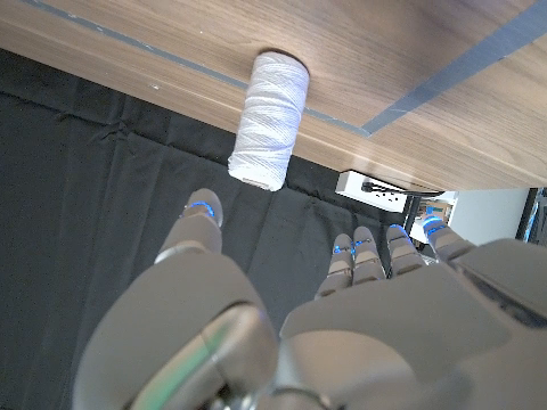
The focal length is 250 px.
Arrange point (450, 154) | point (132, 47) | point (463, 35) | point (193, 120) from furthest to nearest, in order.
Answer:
point (193, 120) → point (132, 47) → point (450, 154) → point (463, 35)

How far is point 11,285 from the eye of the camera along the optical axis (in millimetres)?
696

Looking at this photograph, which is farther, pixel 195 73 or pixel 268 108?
pixel 195 73

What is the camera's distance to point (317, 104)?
28.0 cm

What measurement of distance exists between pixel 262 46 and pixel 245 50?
0.023 m

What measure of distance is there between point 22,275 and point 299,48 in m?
0.859

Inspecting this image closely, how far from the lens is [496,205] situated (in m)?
1.346

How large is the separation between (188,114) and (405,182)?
454 millimetres

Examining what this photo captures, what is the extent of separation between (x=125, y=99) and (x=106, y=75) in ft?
0.566

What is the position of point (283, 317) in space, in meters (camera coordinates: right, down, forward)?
(0.030, 0.285, 0.684)

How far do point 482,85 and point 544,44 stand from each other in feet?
0.138

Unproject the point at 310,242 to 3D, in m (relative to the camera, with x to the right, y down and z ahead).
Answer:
(0.102, 0.093, 0.669)

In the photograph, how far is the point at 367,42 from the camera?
6.54 inches

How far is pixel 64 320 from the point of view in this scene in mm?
702

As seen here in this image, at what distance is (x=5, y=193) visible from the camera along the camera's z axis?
2.210 feet

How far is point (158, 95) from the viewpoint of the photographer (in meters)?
0.481

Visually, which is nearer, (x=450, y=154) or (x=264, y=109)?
(x=264, y=109)

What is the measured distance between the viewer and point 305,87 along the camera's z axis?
0.223 m

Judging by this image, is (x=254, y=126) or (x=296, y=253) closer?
(x=254, y=126)

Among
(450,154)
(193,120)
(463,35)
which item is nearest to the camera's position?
(463,35)

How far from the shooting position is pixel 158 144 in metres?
0.652

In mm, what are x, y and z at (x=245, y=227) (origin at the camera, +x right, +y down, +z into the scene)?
(-70, 55, 672)

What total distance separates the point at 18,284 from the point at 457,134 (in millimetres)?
971
